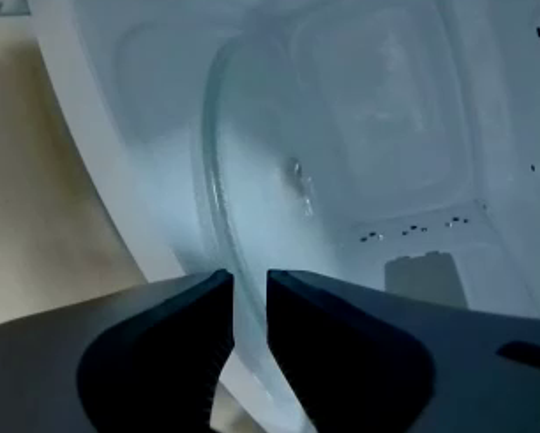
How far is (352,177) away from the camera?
0.296 metres

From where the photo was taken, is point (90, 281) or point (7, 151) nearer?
point (7, 151)

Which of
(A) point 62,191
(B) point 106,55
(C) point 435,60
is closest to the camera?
(B) point 106,55

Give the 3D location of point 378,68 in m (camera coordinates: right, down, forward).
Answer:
(0.115, -0.147, 0.237)

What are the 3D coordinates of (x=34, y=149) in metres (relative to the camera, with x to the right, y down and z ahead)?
(-0.102, -0.023, 0.089)

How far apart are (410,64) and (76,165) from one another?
0.298 metres

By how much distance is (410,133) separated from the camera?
0.266 m

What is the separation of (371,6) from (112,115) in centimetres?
26.4

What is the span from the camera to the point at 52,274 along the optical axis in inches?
3.78

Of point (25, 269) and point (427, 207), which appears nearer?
point (25, 269)

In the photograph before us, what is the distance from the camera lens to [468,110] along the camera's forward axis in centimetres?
23.3

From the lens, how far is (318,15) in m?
0.214

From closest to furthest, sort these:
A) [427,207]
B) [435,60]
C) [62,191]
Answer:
[62,191], [435,60], [427,207]

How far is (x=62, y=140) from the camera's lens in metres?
0.101

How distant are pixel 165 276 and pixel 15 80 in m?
0.109

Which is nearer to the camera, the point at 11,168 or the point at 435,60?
the point at 11,168

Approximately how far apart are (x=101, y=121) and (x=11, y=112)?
0.051 metres

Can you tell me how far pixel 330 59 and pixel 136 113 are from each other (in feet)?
0.738

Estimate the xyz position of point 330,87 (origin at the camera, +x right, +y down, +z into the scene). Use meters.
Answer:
(0.066, -0.132, 0.254)

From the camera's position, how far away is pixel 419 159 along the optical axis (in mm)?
279

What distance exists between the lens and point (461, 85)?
8.81 inches

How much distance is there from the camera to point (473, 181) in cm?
27.5

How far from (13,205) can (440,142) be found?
35.3cm
